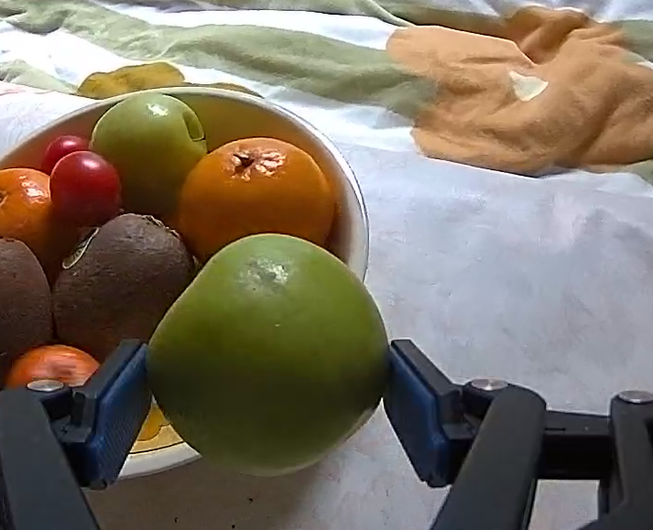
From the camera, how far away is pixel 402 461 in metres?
0.243

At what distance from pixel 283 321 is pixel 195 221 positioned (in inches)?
6.03

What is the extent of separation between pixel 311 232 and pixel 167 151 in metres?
0.077

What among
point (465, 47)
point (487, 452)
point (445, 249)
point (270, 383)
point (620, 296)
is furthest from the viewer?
point (465, 47)

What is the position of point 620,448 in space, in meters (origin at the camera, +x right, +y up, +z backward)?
(0.039, -0.025, -0.082)

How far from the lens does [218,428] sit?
0.124 metres

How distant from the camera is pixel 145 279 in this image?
250mm

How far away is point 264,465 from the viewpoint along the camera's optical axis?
129mm

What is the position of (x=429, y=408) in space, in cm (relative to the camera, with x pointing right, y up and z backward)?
(1.7, -2.3, -10.8)

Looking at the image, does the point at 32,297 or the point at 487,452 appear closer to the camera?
the point at 487,452

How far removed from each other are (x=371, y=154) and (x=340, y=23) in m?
0.383

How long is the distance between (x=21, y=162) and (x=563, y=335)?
0.268m

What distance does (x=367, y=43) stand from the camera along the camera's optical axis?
662mm

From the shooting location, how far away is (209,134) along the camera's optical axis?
0.328 m

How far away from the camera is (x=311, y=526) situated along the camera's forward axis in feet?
0.756

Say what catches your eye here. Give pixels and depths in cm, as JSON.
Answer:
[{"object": "large green apple", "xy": [268, 362], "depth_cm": 12.0}, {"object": "bowl", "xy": [349, 198], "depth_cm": 27.3}]

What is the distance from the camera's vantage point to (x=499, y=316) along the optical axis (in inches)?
10.82

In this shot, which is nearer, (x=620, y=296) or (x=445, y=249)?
(x=620, y=296)
